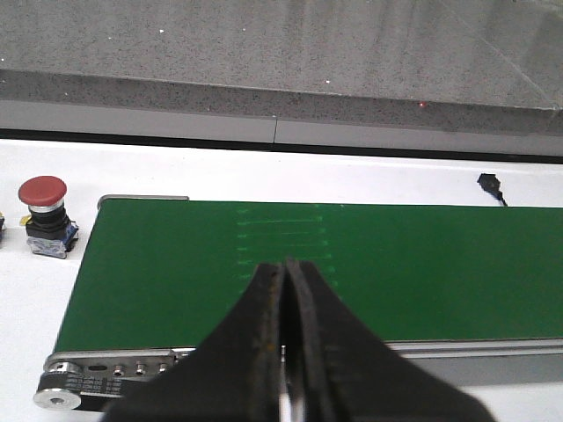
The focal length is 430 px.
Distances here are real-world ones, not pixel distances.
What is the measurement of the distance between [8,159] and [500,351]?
0.558 m

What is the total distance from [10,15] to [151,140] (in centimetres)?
27.5

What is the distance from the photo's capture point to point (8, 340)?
0.357 metres

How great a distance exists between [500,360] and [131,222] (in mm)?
325

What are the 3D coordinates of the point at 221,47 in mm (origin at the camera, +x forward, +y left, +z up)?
(615, 87, 205)

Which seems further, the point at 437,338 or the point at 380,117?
the point at 380,117

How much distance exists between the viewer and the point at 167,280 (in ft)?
1.100

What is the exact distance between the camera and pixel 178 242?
36.6cm

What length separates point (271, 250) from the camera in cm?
37.1

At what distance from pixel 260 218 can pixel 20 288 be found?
0.744ft

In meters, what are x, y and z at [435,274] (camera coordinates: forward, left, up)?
(0.370, -0.130, -0.071)

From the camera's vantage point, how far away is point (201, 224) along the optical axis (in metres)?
0.384

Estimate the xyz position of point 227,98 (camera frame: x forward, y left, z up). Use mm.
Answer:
(541, 69, 117)

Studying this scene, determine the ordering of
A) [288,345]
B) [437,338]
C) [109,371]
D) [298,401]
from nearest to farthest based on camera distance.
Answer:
[298,401], [288,345], [109,371], [437,338]

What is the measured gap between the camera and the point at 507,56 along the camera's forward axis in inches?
28.18

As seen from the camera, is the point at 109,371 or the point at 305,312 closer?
the point at 305,312

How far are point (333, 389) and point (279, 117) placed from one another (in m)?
0.519

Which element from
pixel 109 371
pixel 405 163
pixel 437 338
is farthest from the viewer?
pixel 405 163

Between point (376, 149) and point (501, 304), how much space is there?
0.314 m

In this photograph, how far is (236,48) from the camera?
0.616m

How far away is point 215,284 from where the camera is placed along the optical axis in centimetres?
33.7

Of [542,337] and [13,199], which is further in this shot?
[13,199]

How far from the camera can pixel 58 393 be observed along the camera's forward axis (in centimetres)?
26.4
